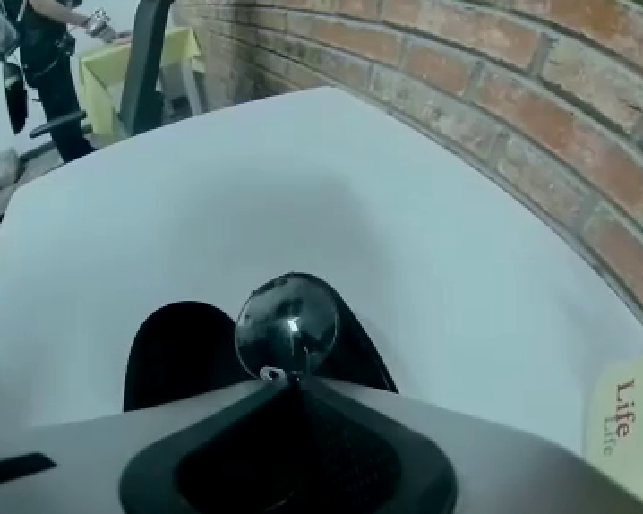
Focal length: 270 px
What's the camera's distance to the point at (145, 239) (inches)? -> 9.0in
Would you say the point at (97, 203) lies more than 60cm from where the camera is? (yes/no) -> no
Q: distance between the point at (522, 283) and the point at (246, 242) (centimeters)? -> 26.0cm
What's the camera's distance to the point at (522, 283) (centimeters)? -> 22.8cm
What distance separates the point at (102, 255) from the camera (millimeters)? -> 214mm
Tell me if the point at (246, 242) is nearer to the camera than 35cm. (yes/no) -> yes
